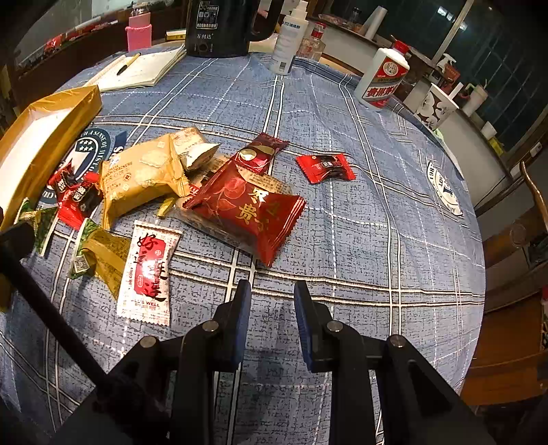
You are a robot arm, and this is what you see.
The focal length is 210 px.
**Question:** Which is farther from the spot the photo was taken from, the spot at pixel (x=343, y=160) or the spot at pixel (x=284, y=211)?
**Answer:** The spot at pixel (x=343, y=160)

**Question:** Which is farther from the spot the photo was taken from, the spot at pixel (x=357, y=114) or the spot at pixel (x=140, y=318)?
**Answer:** The spot at pixel (x=357, y=114)

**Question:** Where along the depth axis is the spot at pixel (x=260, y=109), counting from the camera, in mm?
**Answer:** ~257 mm

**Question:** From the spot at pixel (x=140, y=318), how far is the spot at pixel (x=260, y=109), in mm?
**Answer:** ~279 mm

